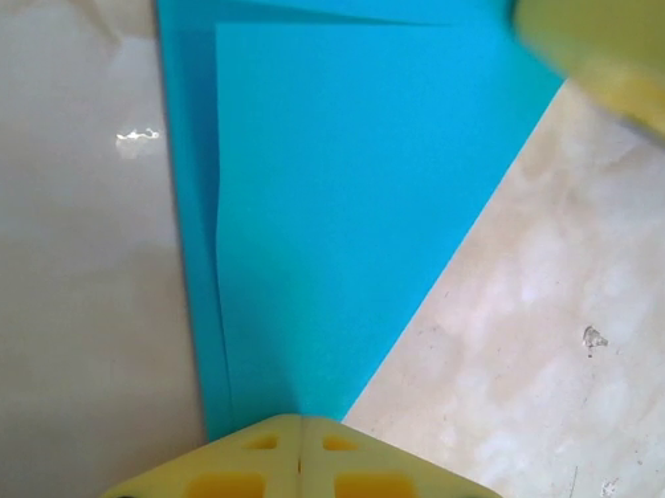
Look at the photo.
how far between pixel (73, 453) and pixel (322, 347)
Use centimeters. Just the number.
4.4

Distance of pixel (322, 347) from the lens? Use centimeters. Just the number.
9.4

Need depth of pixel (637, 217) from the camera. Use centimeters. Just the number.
14.0

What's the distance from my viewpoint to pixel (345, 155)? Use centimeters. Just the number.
8.9

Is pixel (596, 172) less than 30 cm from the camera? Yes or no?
yes

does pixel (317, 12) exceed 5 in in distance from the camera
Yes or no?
no

